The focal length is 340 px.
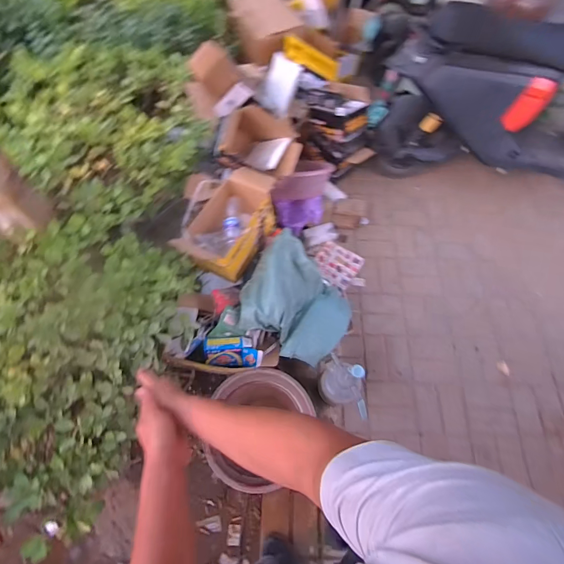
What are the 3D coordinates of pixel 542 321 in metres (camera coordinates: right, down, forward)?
(1.142, 0.171, 1.505)

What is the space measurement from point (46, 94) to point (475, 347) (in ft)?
6.93

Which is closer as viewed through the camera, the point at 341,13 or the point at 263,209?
the point at 263,209

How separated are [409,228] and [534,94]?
676mm

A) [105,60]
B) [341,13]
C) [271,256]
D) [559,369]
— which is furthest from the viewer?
[341,13]

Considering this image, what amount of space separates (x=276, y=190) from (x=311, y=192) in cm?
16.6

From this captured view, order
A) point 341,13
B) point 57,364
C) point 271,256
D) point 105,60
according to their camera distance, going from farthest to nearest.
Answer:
1. point 341,13
2. point 105,60
3. point 271,256
4. point 57,364

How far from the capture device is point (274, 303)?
116.9cm

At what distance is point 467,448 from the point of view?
128.1 cm

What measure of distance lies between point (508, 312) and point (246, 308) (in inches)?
47.23

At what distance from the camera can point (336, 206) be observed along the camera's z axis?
5.496ft

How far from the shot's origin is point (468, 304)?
1.55 meters

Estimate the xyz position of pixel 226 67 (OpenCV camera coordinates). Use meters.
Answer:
(-0.238, -0.915, 1.464)

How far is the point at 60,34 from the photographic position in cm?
160.6

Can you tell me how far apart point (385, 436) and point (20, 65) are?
7.384 ft

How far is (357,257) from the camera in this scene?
5.384 feet

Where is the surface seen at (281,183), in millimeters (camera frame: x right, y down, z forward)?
(-1, -466, 1618)

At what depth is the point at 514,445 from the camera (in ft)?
4.24

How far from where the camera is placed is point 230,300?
1237mm

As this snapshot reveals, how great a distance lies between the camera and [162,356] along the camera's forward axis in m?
1.15

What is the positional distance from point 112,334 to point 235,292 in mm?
443

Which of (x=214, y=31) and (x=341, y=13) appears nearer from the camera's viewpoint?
(x=214, y=31)

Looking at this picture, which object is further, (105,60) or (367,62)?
(367,62)
